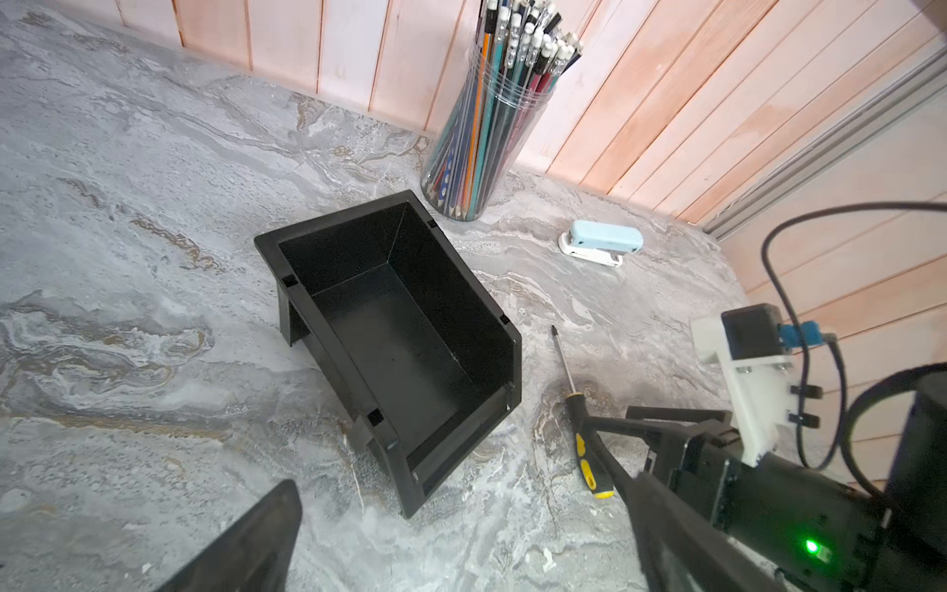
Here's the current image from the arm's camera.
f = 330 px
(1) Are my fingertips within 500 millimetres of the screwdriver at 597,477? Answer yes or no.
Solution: yes
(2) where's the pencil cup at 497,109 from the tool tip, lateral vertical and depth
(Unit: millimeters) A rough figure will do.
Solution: right 32 millimetres, up 98 millimetres, forward 268 millimetres
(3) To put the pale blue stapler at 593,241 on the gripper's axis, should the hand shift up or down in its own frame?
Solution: down
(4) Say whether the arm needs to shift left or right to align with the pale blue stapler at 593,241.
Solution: right
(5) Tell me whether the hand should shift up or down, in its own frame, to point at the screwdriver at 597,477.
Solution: down
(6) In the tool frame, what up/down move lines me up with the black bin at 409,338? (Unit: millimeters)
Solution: down 72 millimetres
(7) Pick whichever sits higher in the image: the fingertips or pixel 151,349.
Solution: pixel 151,349
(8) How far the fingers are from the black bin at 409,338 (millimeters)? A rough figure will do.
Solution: around 209 millimetres
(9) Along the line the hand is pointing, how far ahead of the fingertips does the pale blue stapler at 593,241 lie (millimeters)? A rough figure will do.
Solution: around 346 millimetres
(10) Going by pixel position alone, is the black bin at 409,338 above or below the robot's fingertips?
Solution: above
